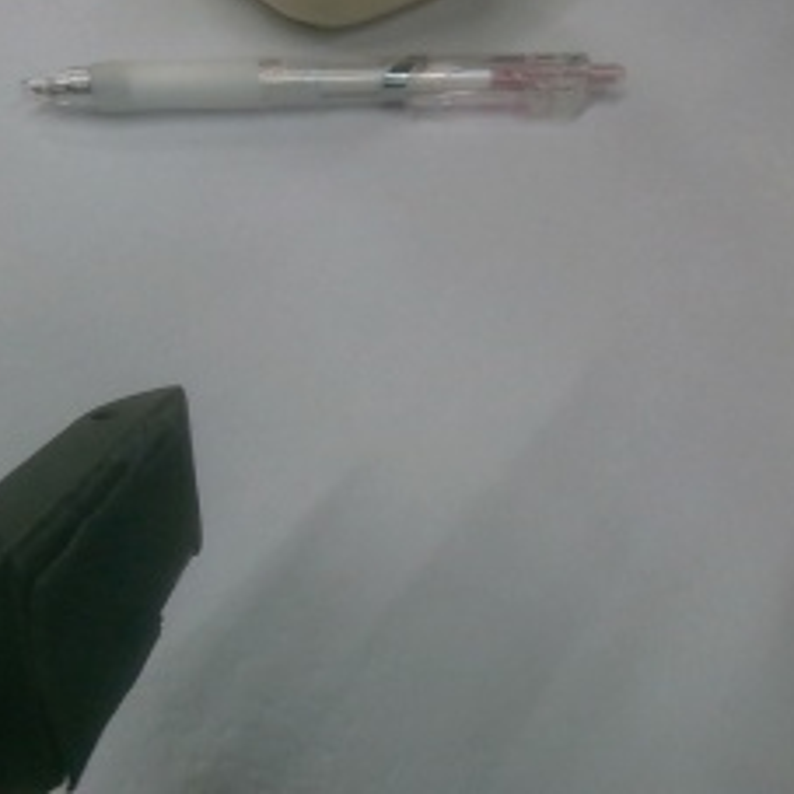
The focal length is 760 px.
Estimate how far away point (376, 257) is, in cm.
16.9
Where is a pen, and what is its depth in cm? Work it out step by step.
Pixel: (313, 85)
Edge pixels: (29, 85), (620, 85)
Size in the image = 620 - 29 = 591 px
Physical size ≈ 15.2 cm
Distance = focal length × physical size / size in the image = 760 × 15.2 / 591 = 19.5 cm
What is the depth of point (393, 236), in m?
0.17
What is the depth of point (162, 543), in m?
0.08
